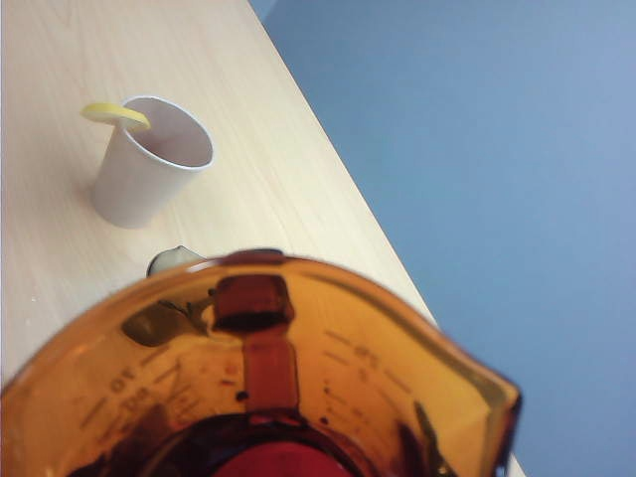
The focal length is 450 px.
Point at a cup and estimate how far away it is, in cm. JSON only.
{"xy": [149, 164], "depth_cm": 32.7}
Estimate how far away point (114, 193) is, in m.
0.356
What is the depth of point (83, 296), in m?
0.328
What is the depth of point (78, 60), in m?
0.472
